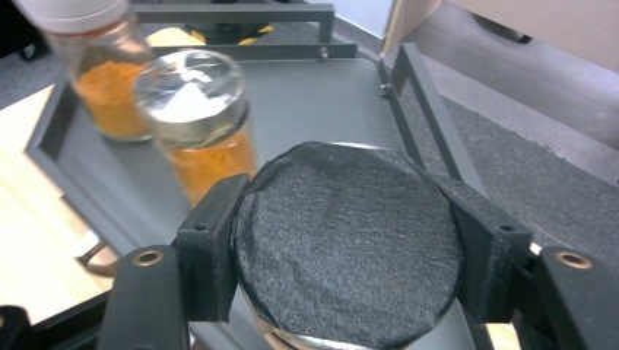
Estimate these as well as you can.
Q1. Find the depth of the surface at (403, 35). A rough figure will do.
A1. 1.90 m

Q2. Depth check: is the surface at (110, 180) in front of the surface at (206, 169) from the camera's point of view? (Y/N)
A2. N

Q3. Depth of the surface at (532, 111) from the viewer? A rough figure will do.
A3. 1.55 m

Q4. Estimate the distance that separates the surface at (532, 111) and the surface at (209, 236). A rough figure will do.
A4. 1.88 m

Q5. Which of these two is further from the camera: the surface at (311, 225), the surface at (132, 70)?
A5. The surface at (132, 70)

Q6. What's the range from the camera to the surface at (209, 236)? A rough figure will do.
A6. 0.07 m

